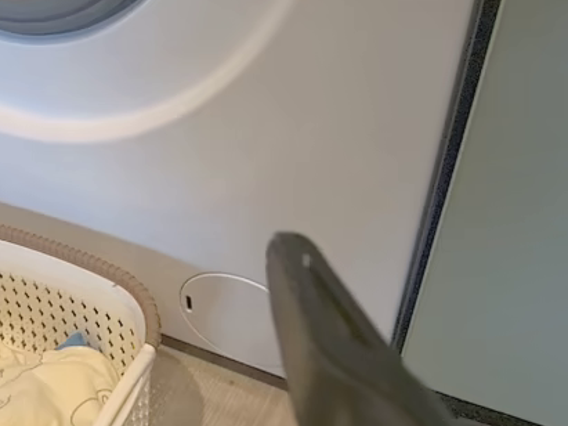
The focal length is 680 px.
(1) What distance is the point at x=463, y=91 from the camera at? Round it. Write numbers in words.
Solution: thirty-six centimetres
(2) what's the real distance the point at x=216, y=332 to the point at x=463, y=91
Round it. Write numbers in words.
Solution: thirty-one centimetres
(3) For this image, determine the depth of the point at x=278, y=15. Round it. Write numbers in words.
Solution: thirty-six centimetres
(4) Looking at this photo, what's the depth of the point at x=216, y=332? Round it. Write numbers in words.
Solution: fifty-nine centimetres
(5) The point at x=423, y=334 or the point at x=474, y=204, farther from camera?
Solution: the point at x=423, y=334
